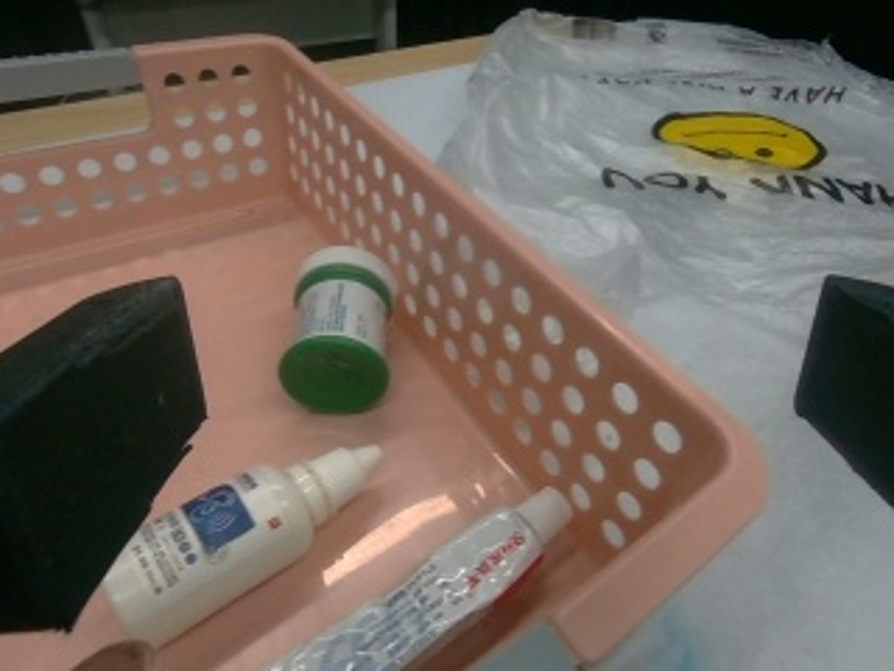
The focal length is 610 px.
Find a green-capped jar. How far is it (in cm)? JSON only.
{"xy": [339, 334], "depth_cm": 21.1}
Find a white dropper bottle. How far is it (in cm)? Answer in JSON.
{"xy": [224, 540], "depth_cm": 16.2}
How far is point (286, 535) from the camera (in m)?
0.171
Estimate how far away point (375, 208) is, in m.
0.248
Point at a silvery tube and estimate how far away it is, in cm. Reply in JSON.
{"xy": [437, 588], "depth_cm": 17.0}
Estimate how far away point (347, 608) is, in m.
0.180
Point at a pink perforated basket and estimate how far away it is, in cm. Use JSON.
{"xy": [535, 336], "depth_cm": 18.6}
